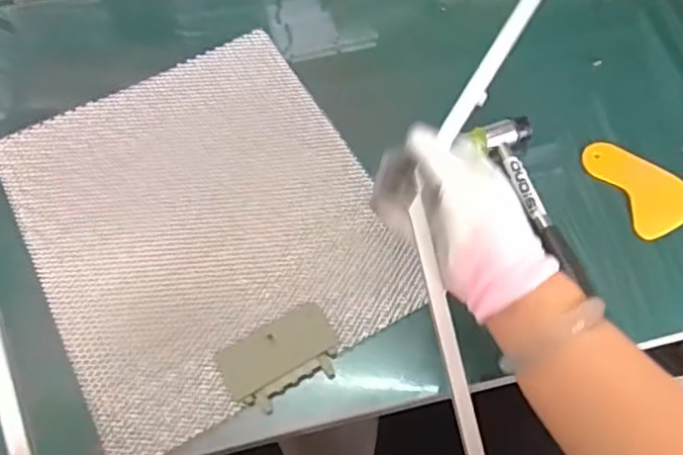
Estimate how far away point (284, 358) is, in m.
0.48
